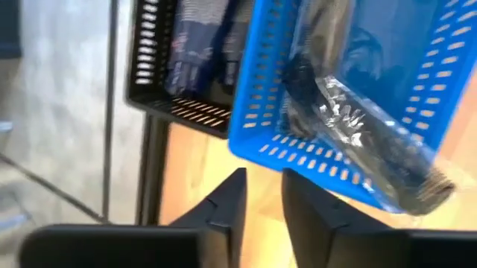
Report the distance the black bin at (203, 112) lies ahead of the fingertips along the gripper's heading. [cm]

10.4 centimeters.

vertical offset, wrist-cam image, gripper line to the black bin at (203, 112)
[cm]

0.5 centimeters up.

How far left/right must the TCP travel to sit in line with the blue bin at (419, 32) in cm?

10.5 centimeters to the right.

